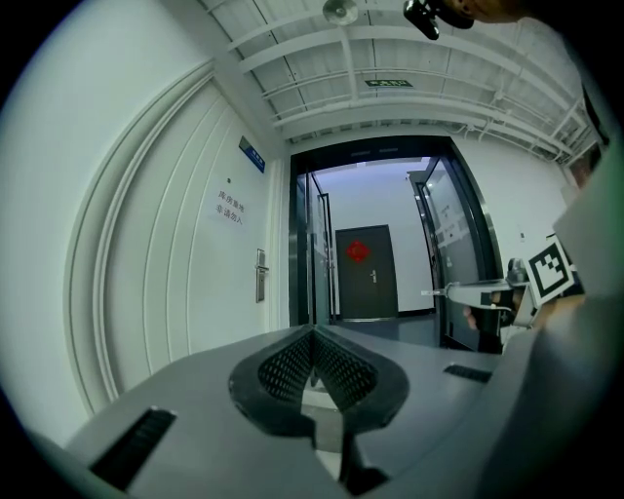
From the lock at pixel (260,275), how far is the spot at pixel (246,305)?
about 8.6 in
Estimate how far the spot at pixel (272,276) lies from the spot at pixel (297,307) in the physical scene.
about 14.5 in
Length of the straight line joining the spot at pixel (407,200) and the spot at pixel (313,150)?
about 135.4 in
